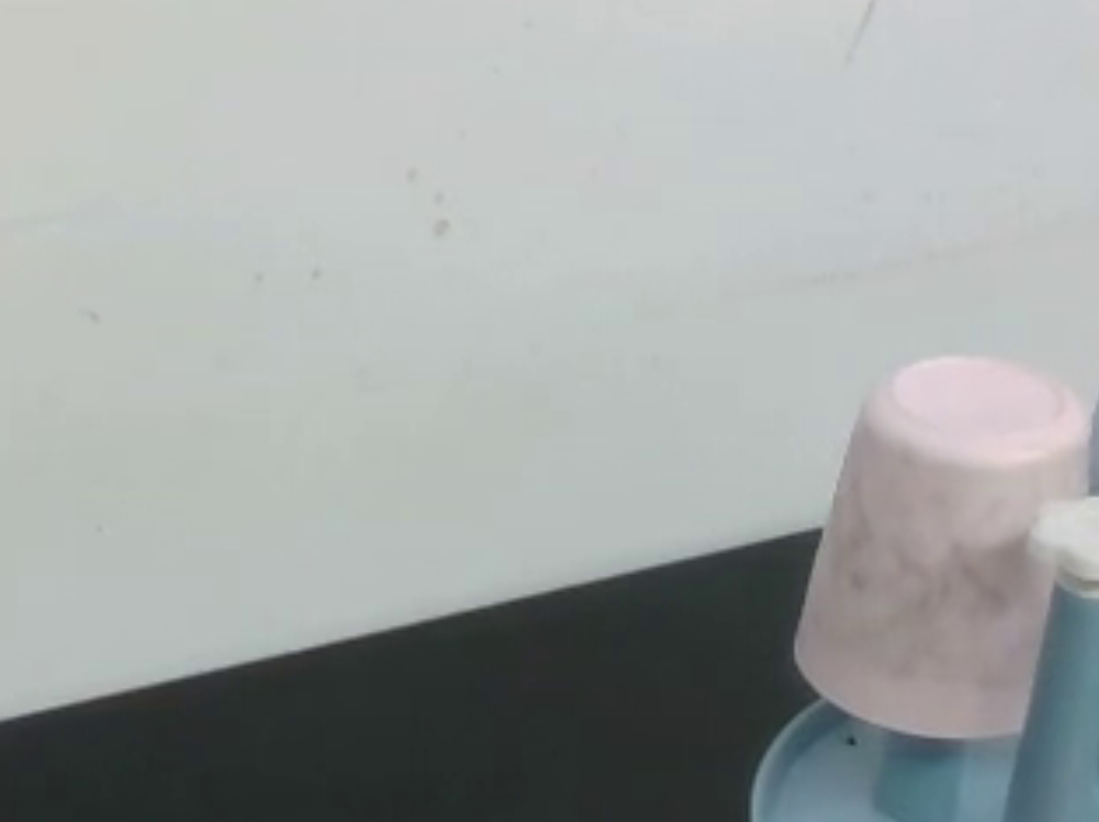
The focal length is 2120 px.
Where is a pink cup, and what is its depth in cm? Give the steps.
Location: (922, 606)
Edge pixels: (893, 732), (997, 362)
Size in the image = √((997 - 893)² + (732 - 362)²) = 384 px
Real size ≈ 10.6 cm
Depth = focal length · real size / size in the image = 2120 · 10.6 / 384 = 58.5 cm
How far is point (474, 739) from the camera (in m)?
0.685
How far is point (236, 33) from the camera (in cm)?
61.8
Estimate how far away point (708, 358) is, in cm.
75.5
